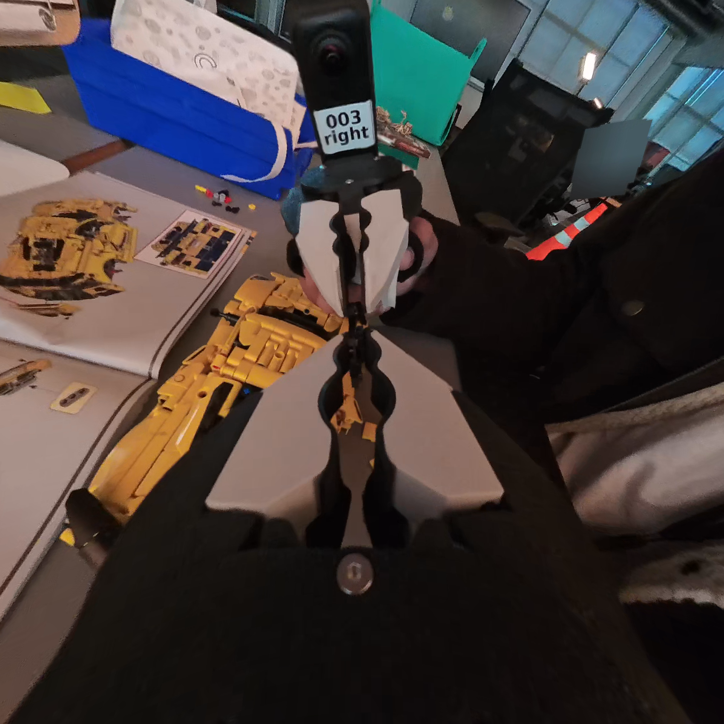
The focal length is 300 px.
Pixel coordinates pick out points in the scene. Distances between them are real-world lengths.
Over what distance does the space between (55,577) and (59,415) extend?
88mm

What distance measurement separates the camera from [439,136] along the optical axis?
1186 mm

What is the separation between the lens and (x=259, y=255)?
380 mm

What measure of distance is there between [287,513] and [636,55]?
25.343 ft

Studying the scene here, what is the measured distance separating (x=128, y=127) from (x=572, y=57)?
7.134 metres

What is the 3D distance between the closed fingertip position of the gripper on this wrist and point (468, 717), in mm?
130

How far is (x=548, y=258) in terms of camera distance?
36.2cm

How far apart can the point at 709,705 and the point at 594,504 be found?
132 millimetres

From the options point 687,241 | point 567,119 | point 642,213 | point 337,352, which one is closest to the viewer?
point 337,352

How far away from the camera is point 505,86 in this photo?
3.634 ft

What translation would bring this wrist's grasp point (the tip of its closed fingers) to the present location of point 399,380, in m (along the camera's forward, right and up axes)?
(-0.052, 0.012, -0.021)

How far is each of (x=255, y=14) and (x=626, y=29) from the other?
5.538 meters

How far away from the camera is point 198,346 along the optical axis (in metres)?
0.269

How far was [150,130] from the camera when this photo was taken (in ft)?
1.371

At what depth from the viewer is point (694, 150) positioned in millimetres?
4722

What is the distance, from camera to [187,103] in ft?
1.272

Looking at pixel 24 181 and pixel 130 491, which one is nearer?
pixel 130 491

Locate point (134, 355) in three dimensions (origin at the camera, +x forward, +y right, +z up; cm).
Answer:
(22.6, -16.9, 0.5)

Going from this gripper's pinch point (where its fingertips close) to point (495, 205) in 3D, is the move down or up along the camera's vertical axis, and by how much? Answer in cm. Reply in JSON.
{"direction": "up", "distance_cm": 56.1}

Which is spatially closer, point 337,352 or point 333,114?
point 337,352

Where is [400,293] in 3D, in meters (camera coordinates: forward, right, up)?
(0.267, 0.034, 0.060)

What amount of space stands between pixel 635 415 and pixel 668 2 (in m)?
7.156

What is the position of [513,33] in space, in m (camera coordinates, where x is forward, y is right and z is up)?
(4.449, 2.217, 4.807)

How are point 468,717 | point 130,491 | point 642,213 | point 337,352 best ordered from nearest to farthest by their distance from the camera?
point 468,717 < point 337,352 < point 130,491 < point 642,213

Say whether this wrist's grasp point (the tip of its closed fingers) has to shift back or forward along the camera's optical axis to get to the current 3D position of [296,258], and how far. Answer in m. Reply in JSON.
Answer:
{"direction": "forward", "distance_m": 0.039}

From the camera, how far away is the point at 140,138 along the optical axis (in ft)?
1.401

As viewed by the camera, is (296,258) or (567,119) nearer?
(296,258)
